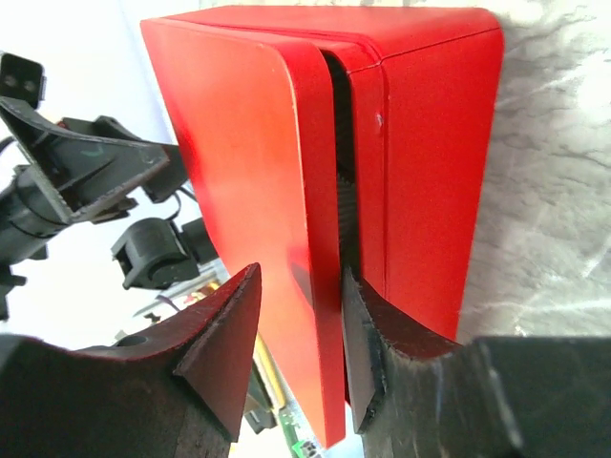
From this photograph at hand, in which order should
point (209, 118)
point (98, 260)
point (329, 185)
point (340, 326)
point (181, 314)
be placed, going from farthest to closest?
point (98, 260), point (209, 118), point (340, 326), point (329, 185), point (181, 314)

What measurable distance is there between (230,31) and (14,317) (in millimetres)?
816

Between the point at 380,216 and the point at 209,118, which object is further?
the point at 209,118

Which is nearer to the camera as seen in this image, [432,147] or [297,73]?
[297,73]

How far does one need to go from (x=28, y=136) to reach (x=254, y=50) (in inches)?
9.74

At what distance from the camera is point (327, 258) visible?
5.08 inches

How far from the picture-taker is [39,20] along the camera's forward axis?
1.811 feet

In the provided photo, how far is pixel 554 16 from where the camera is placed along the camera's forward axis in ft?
0.366

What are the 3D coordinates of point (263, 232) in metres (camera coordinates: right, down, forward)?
(-0.022, 0.002, 0.168)

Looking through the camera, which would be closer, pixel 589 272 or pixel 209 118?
pixel 589 272

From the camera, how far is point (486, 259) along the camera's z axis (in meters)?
0.173

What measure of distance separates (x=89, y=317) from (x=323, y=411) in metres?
0.780

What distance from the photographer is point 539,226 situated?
0.144 meters

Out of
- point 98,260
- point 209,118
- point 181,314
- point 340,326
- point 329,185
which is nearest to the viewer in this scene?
point 181,314

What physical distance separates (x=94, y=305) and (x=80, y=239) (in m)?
0.157

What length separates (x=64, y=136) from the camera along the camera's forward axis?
0.901ft

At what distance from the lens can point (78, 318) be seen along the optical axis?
2.533 feet

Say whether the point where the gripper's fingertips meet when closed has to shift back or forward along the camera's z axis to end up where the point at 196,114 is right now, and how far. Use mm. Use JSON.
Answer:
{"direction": "forward", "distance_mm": 66}

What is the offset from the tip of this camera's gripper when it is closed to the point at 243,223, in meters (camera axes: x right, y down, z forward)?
(-0.031, -0.020, 0.051)

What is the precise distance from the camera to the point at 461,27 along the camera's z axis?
0.119 meters

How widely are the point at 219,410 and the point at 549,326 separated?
143 millimetres

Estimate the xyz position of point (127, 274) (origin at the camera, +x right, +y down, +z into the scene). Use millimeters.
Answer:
(-230, 59, 464)

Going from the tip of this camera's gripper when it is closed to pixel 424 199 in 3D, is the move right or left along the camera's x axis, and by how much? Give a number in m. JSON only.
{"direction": "right", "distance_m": 0.047}

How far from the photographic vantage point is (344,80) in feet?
0.349

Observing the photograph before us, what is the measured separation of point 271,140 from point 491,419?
107 mm

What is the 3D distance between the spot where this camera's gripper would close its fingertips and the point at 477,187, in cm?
8.1

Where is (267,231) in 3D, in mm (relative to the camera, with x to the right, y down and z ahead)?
(-19, 2, 163)
